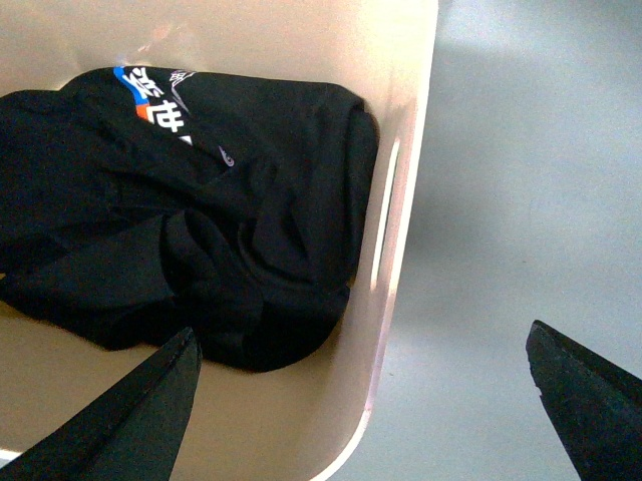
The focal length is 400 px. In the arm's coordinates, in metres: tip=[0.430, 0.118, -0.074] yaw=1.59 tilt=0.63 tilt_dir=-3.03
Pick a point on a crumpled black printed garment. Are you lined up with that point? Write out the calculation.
Crumpled black printed garment: pixel (202, 230)
Where the gripper would land if it went straight down: (347, 304)
Error right in the image ≈ -0.119 m
Error up in the image ≈ 0.057 m
Image right, in the arm's axes = (cos(yaw), sin(yaw)) = (cos(1.59), sin(1.59)) = (-0.019, 1.000)
Image up, in the arm's axes = (-sin(yaw), cos(yaw)) = (-1.000, -0.019)
Move = error right × image right + error up × image up = -0.119 × (-0.019, 1.000) + 0.057 × (-1.000, -0.019) = (-0.055, -0.120) m
New position = tip + move = (0.430, 0.118) + (-0.055, -0.120) = (0.375, -0.002) m
Distance to move = √((-0.055)² + (-0.120)²) = 0.132 m
Lined up (within 0.02 m)? 0.132 ≥ 0.02, so no
